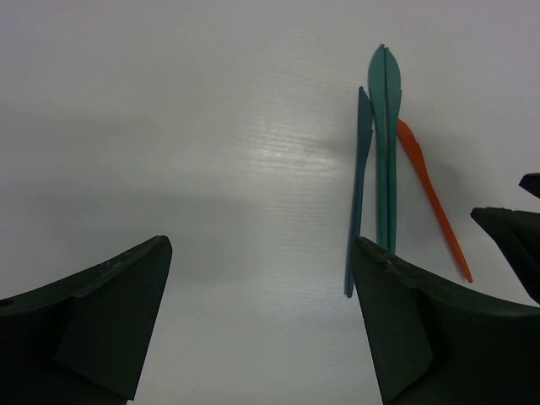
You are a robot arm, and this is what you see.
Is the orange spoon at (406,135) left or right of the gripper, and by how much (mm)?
right: 125

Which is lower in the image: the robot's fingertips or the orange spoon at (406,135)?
the robot's fingertips

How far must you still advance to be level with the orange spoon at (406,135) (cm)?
15.2

